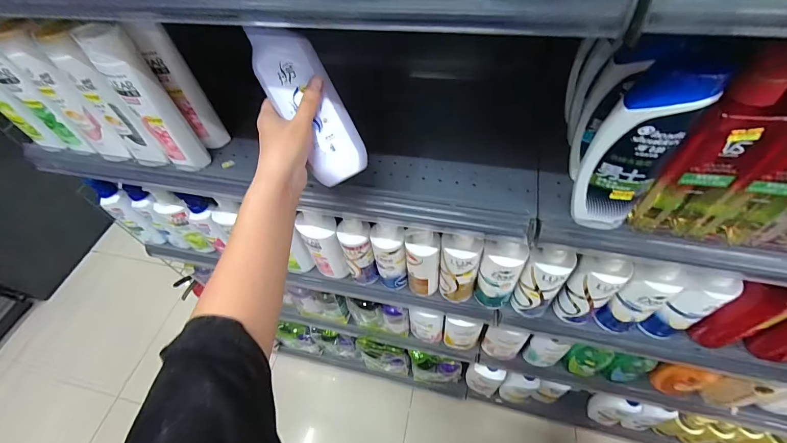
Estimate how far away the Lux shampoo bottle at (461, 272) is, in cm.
68.0
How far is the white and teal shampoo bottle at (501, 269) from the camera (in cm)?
65.8
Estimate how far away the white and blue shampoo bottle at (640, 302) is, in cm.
61.4
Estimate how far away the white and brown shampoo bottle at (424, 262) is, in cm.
69.1
